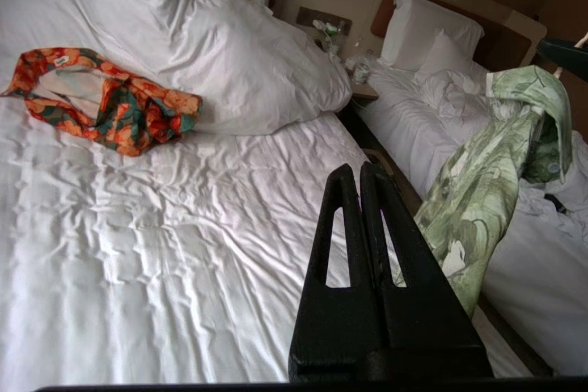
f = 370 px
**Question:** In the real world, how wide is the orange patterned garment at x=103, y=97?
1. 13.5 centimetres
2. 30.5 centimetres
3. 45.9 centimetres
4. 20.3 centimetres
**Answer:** 4

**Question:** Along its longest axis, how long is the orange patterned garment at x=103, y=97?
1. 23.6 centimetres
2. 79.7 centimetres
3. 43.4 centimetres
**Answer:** 3

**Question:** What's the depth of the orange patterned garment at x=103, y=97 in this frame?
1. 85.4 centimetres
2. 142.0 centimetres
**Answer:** 1

